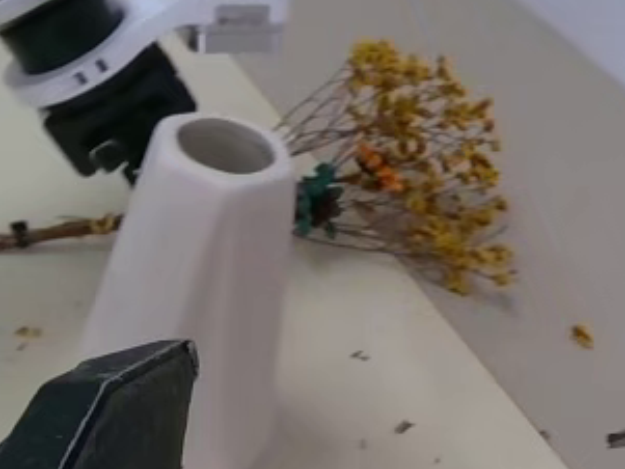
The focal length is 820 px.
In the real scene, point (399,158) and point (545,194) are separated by sixteen centimetres, point to point.
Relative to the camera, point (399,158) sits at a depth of forty-seven centimetres.
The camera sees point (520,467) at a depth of thirty-seven centimetres.
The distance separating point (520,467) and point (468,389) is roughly five centimetres.
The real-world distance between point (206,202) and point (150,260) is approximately three centimetres.
